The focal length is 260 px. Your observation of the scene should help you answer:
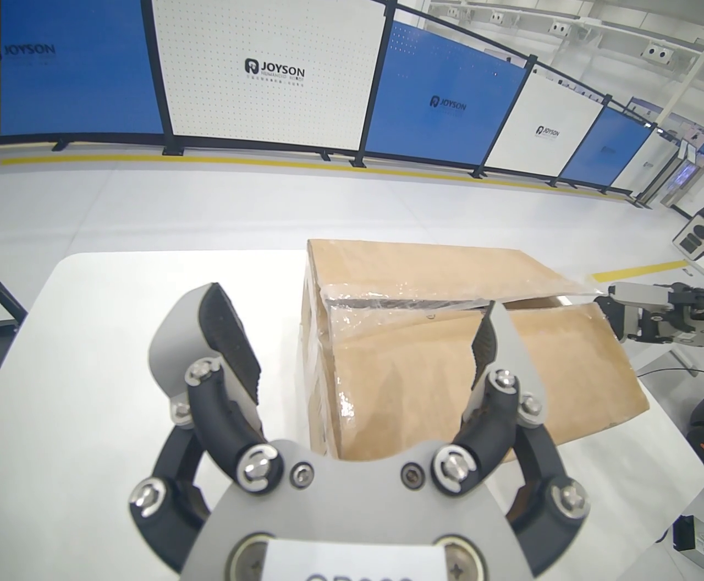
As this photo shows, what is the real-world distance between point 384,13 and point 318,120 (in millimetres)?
835

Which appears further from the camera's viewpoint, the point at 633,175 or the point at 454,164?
the point at 633,175

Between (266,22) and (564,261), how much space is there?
107.32 inches

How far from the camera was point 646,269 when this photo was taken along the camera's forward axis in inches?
93.63

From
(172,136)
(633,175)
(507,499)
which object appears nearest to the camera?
(507,499)

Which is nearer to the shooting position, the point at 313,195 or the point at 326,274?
the point at 326,274

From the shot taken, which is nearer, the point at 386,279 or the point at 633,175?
the point at 386,279

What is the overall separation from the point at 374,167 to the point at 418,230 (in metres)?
1.033

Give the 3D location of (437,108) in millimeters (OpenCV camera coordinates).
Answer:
(703, -1640, 2307)

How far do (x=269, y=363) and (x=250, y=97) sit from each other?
2198 millimetres

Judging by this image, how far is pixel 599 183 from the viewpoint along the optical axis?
371.2 centimetres

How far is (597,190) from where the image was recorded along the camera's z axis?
3934mm

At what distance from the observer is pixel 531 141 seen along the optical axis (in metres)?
2.842

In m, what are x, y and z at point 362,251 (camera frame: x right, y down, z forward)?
(0.004, -0.044, 0.296)

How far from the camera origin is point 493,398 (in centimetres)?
7.9

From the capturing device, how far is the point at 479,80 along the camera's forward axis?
2221 millimetres

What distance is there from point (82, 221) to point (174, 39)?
1.225m

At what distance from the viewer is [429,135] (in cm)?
247.7

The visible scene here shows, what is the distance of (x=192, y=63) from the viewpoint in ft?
5.177

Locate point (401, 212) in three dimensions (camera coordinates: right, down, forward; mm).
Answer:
(334, -607, 2038)

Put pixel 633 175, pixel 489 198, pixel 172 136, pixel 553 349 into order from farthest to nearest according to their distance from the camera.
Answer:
pixel 633 175, pixel 489 198, pixel 172 136, pixel 553 349

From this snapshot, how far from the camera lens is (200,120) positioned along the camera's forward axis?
1.827 metres

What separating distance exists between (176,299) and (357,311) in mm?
329
